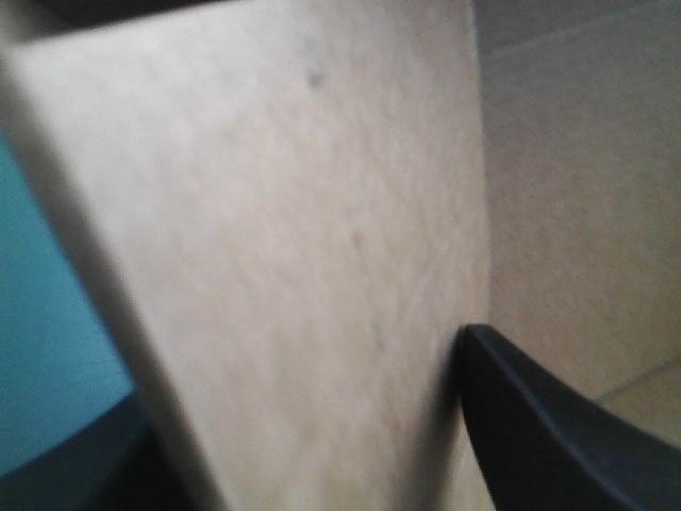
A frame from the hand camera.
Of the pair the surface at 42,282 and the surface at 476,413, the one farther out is the surface at 42,282.
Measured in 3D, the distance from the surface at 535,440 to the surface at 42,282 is 33.3 cm.
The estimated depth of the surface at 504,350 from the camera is 10.1 cm.
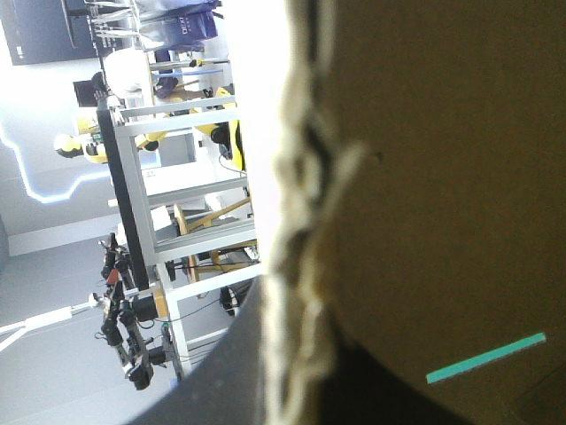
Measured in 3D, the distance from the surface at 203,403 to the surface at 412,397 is 3.0 cm.
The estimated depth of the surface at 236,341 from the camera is 8.5 cm.
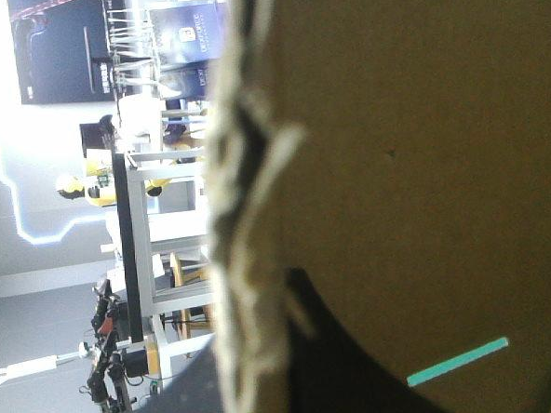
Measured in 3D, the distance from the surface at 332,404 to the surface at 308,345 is 1.8 cm.
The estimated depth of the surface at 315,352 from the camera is 8.0 cm.
